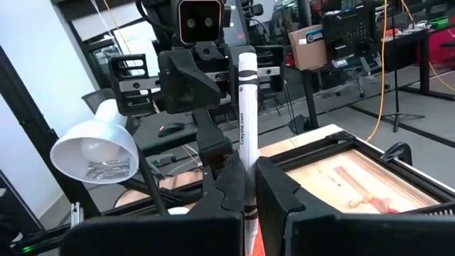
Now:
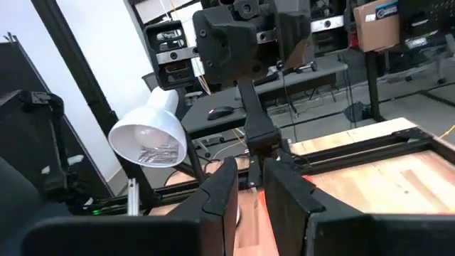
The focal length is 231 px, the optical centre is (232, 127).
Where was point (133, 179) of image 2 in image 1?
[76, 203]
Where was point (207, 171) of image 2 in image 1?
[160, 186]
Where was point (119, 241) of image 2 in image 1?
on the gripper
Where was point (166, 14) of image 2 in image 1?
[109, 32]
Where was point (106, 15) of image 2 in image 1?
[37, 30]
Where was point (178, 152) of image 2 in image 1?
[129, 166]
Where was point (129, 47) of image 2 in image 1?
[65, 65]
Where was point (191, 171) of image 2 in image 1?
[145, 187]
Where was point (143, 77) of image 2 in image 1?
[83, 97]
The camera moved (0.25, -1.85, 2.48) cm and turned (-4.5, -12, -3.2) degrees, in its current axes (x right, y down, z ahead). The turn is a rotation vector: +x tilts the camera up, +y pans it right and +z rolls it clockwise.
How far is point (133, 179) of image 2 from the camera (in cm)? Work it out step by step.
Same point in image 1: (76, 203)
Lens distortion: small
Without the rotation = (76, 203) rotated by (4.5, 12, 3.2) degrees = (138, 170)
Parallax in y = 170 - 179 = -9 px, too small to triangulate
Depth by eye ≈ 62.5 cm
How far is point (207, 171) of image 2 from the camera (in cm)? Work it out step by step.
Same point in image 1: (160, 186)
Lens distortion: small
Without the rotation = (160, 186) rotated by (4.5, 12, 3.2) degrees = (209, 162)
Parallax in y = 162 - 171 = -9 px, too small to triangulate
Depth by eye ≈ 76.9 cm
